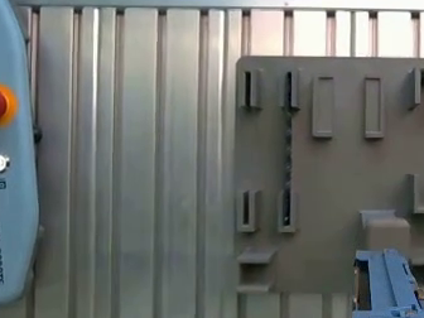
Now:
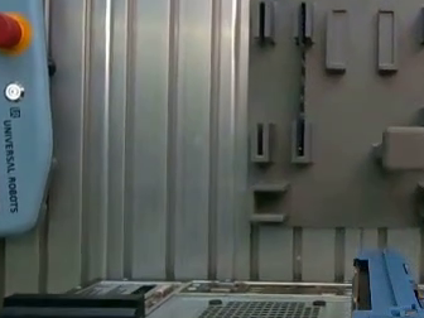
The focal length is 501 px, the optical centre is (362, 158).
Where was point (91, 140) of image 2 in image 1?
[78, 205]
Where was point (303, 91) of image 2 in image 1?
[289, 159]
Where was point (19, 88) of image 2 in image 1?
[4, 159]
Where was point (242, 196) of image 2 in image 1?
[229, 259]
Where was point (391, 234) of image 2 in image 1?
hidden
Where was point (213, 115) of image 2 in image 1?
[200, 180]
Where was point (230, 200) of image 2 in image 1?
[217, 265]
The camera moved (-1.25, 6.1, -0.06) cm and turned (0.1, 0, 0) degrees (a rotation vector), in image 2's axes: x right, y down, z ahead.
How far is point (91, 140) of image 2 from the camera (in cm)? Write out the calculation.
In image 1: (78, 205)
Lens distortion: small
Corrected for the turn = (78, 205) rotated by (-0.1, 0, 0) degrees = (78, 206)
Disparity in y = 206 − 140 = 66 px
Pixels from centre = 206 − 158 = 48 px
Depth = (focal length × move down − pixels from centre × move ahead) / disparity = (501 × 6.1 − 48 × (-0.06)) / 66 = (3056.1 − (-2.88)) / 66 = 3058.98 / 66 = 46.3 cm
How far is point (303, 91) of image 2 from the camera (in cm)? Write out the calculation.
In image 1: (289, 159)
Lens distortion: small
Corrected for the turn = (289, 159) rotated by (-0.1, 0, 0) degrees = (289, 160)
Disparity in y = 160 − 91 = 69 px
Pixels from centre = 160 − 158 = 2 px
Depth = (focal length × move down − pixels from centre × move ahead) / disparity = (501 × 6.1 − 2 × (-0.06)) / 69 = (3056.1 − (-0.12)) / 69 = 3056.22 / 69 = 44.3 cm
